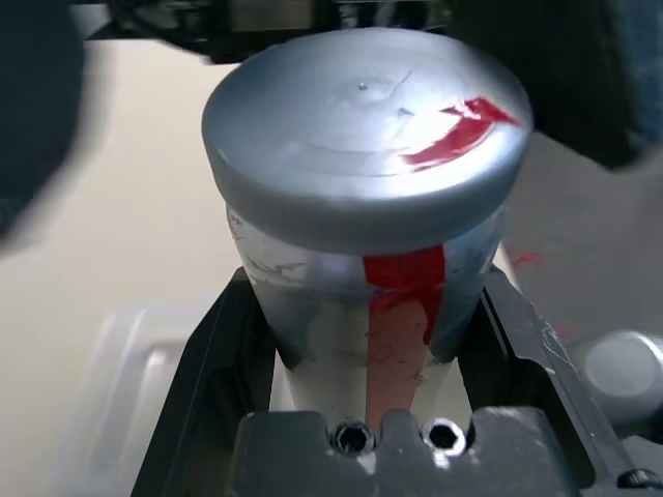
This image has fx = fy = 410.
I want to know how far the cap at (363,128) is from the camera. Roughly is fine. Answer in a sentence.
The cap at (363,128) has a depth from the camera of 6 centimeters.
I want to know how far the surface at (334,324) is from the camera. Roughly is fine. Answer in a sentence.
The surface at (334,324) has a depth from the camera of 7 centimeters.
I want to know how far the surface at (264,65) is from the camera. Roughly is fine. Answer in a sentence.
The surface at (264,65) has a depth from the camera of 7 centimeters.
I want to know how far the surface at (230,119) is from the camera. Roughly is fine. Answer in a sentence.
The surface at (230,119) has a depth from the camera of 7 centimeters.
